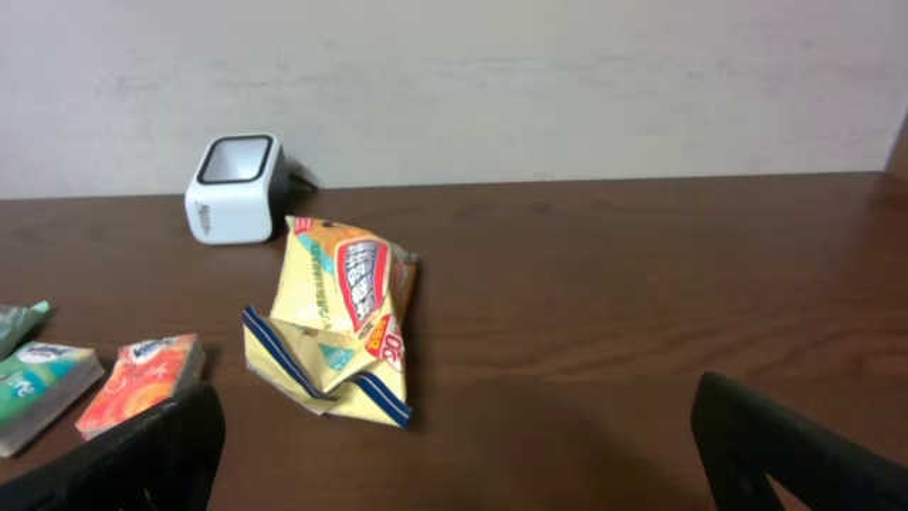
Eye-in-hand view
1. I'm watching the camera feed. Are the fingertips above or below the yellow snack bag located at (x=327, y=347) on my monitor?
In the frame, the fingertips are below the yellow snack bag located at (x=327, y=347).
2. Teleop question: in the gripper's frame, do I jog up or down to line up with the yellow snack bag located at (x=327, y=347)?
It's down in the gripper's frame.
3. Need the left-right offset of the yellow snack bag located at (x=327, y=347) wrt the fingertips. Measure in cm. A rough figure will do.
My estimate is 8 cm to the left.
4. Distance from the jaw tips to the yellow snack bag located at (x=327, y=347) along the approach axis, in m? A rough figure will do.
0.17 m forward.
